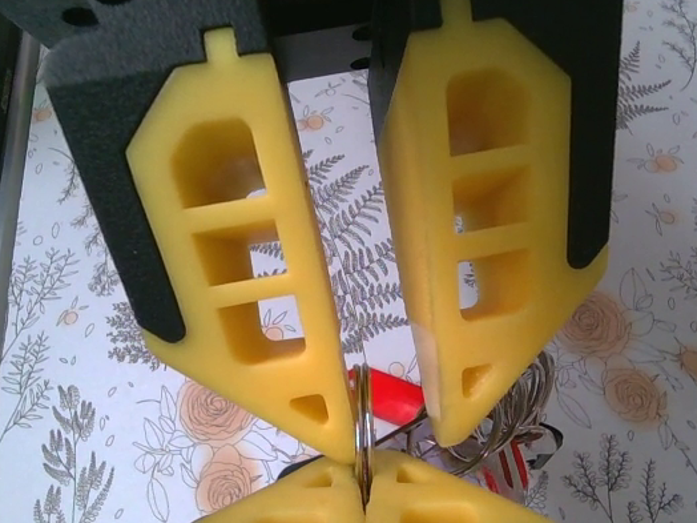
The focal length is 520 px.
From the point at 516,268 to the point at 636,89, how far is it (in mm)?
347

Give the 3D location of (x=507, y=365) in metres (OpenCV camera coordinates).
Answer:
(0.025, 0.016, 0.080)

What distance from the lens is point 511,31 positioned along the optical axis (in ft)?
0.211

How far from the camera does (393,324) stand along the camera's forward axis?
274mm

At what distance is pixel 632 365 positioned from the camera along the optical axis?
0.255 meters

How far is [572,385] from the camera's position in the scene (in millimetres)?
252

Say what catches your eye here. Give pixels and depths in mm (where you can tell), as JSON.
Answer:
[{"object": "red key", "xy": [395, 390], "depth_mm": 243}, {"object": "keyring", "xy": [362, 411]}]

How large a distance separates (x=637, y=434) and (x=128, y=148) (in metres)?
0.256

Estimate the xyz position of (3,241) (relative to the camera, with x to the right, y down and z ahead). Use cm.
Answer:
(-21.0, -1.2, 31.7)

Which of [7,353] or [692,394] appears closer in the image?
[692,394]

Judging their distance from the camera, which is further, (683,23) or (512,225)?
(683,23)

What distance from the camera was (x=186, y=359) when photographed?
0.075 m

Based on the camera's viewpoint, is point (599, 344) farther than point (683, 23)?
No

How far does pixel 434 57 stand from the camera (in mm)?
65

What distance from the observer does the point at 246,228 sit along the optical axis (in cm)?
7.2

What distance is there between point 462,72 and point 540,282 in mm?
32

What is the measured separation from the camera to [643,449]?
0.769 feet

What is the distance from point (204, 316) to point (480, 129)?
49 mm
